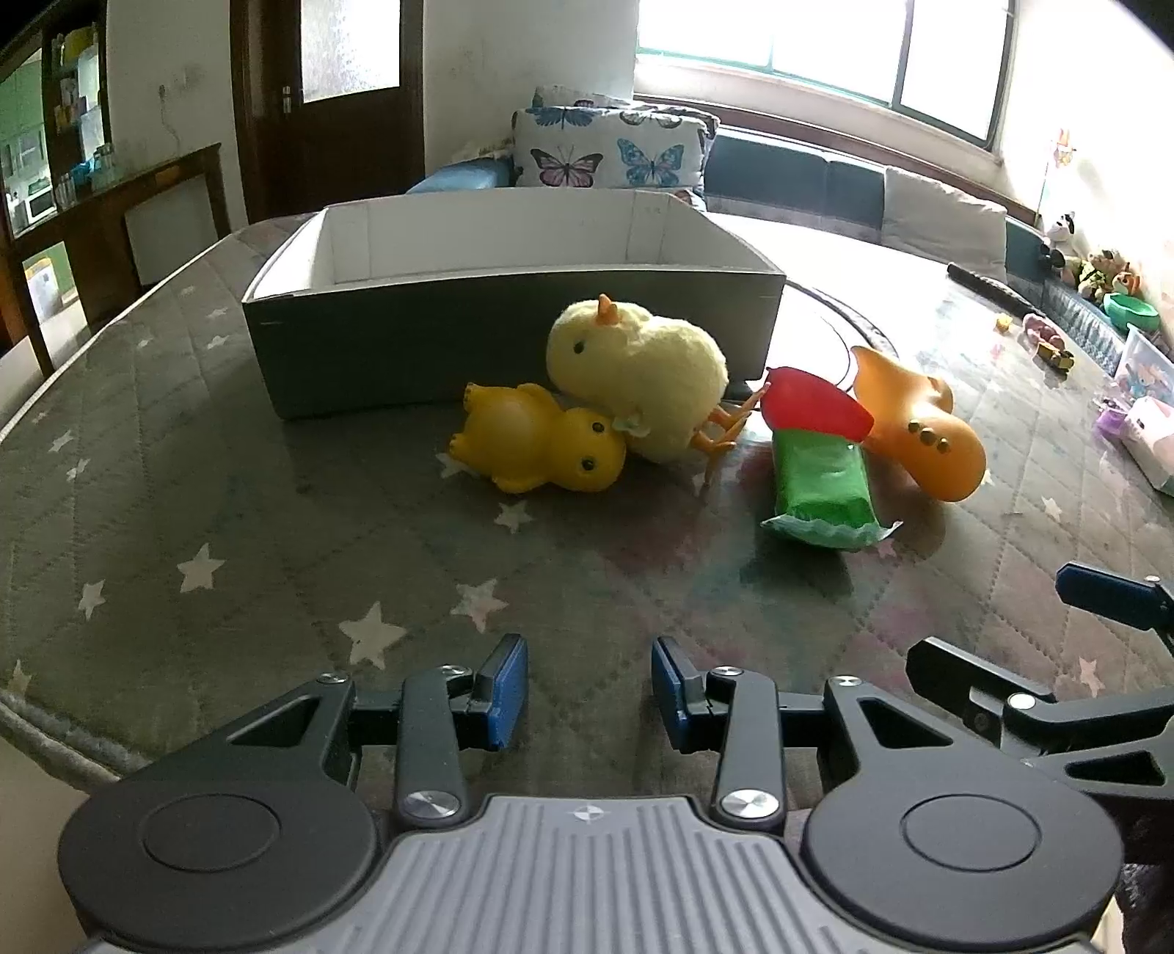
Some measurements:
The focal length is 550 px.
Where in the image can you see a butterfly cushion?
(610, 150)

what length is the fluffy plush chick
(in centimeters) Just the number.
9

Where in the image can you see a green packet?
(822, 484)

